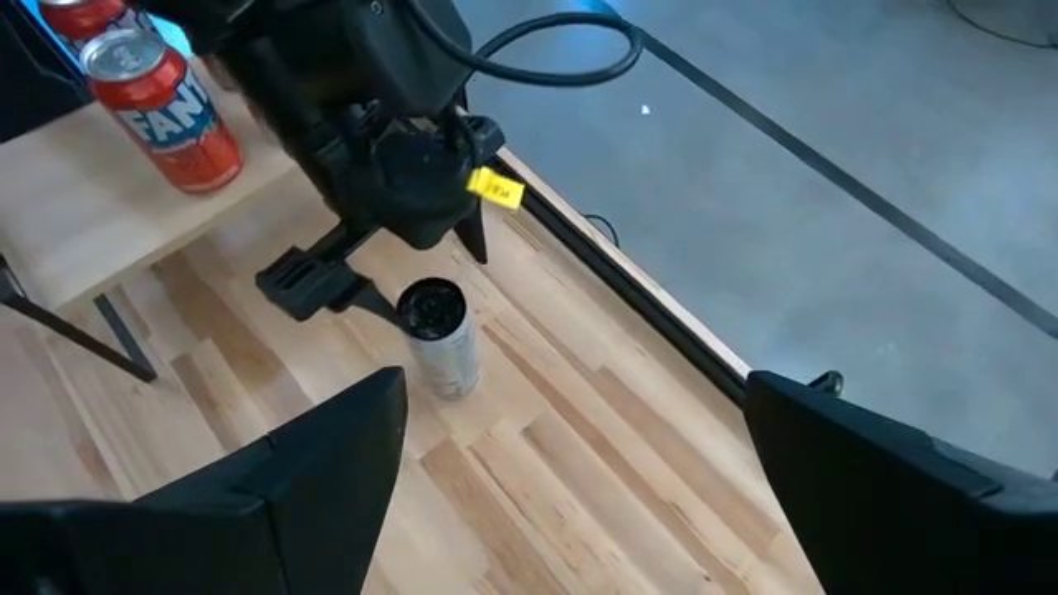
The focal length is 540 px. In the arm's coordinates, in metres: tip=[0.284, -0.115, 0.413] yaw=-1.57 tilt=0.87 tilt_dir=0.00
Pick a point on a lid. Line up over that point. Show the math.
Lid: at (123, 55)
Going straight down, the gripper lands at: (549, 549)
Offset right in the image ≈ -0.306 m
Offset up in the image ≈ 0.293 m
Image right, in the arm's axes = (cos(yaw), sin(yaw)) = (cos(-1.57), sin(-1.57)) = (0.001, -1.000)
Image up, in the arm's axes = (-sin(yaw), cos(yaw)) = (1.000, 0.001)
Move = offset right × image right + offset up × image up = -0.306 × (0.001, -1.000) + 0.293 × (1.000, 0.001) = (0.293, 0.306) m
Target = tip + move = (0.284, -0.115) + (0.293, 0.306) = (0.577, 0.191) m
Distance to move = √(0.293² + 0.306²) = 0.424 m
Lined up to begin with (within 0.02 m)? 0.424 ≥ 0.02, so no
